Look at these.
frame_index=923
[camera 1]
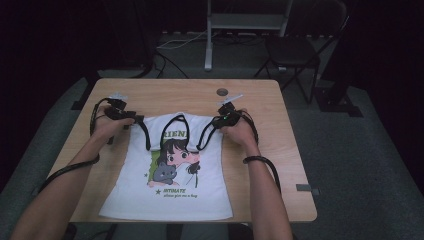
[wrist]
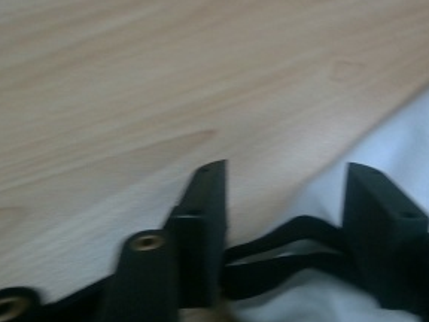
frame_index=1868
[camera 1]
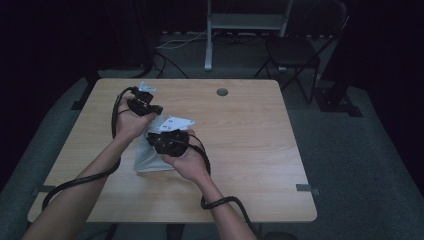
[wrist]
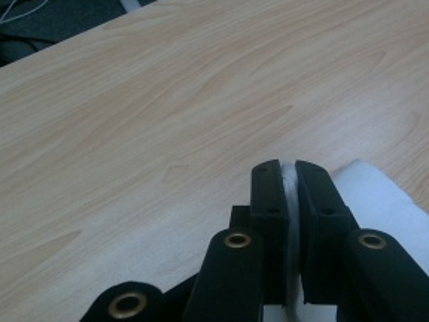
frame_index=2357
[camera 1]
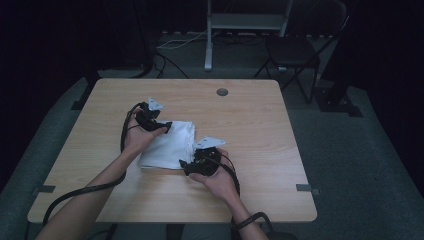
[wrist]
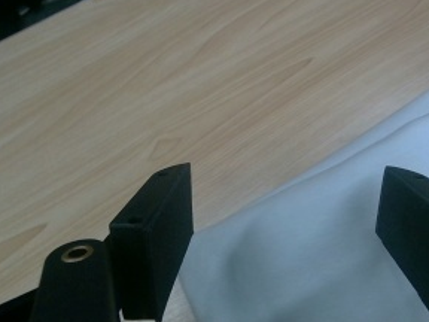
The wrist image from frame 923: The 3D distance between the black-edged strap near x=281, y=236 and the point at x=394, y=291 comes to 33 mm.
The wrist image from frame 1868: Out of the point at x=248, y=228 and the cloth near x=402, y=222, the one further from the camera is the cloth near x=402, y=222.
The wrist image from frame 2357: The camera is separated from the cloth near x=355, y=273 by 109 mm.
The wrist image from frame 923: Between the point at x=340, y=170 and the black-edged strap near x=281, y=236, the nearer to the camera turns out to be the black-edged strap near x=281, y=236.
